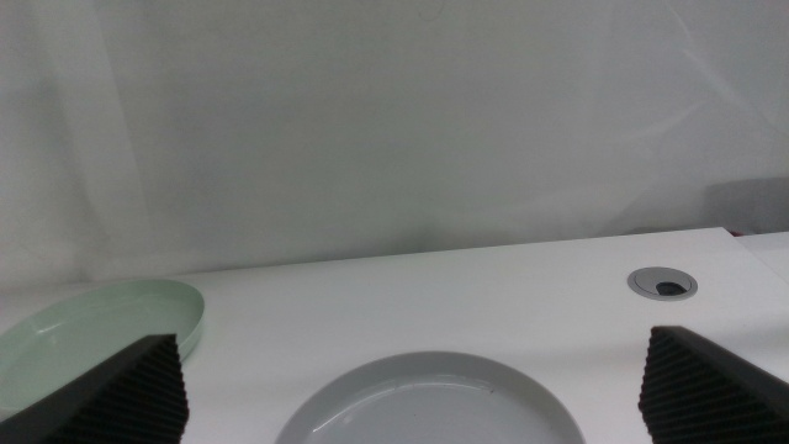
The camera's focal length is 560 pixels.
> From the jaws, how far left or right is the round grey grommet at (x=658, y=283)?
23.0 centimetres to the right
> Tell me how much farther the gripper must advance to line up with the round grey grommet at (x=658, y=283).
35.5 centimetres
